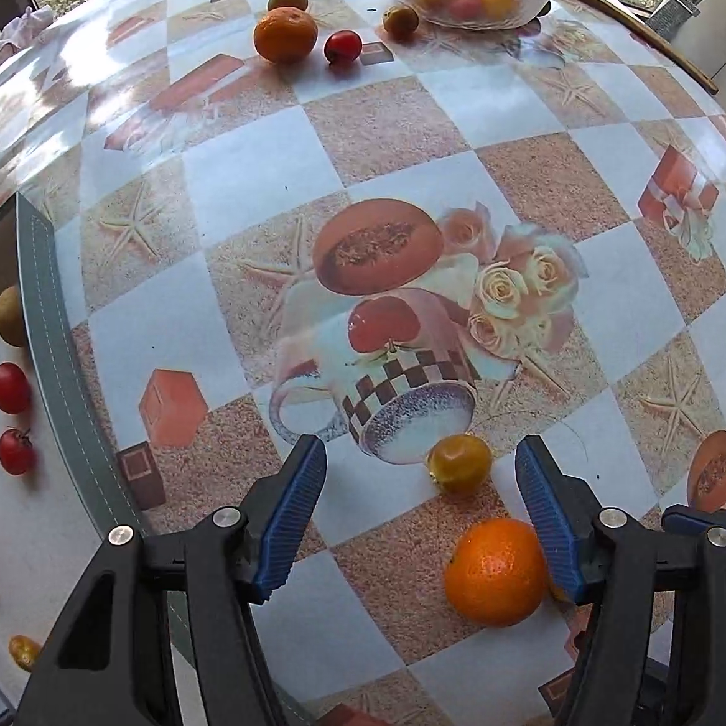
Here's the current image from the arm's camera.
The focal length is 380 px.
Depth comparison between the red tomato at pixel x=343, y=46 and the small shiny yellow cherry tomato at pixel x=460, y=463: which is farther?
the red tomato
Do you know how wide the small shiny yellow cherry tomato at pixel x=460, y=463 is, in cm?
2.1 cm
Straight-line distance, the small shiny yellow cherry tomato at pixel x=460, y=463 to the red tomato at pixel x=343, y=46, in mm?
208 mm
